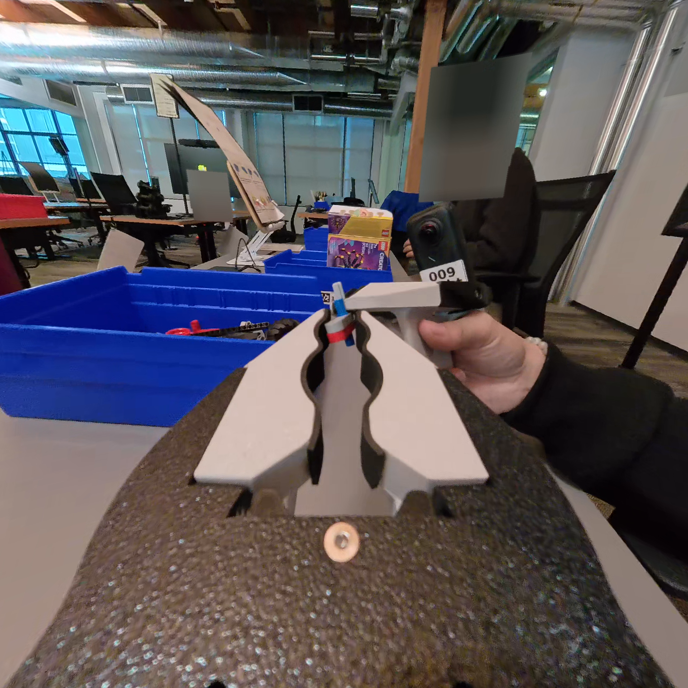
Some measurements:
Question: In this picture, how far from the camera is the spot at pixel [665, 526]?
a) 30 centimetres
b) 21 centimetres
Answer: b)

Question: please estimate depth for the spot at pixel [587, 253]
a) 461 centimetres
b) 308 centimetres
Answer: b)

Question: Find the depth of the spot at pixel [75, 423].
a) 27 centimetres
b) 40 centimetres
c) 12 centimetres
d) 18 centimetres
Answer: a)

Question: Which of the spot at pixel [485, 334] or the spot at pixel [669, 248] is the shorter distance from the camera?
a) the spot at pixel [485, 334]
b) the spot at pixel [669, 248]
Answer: a)

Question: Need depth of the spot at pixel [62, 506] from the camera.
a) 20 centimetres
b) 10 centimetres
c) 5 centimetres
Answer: a)

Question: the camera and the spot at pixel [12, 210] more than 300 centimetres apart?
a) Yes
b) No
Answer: b)

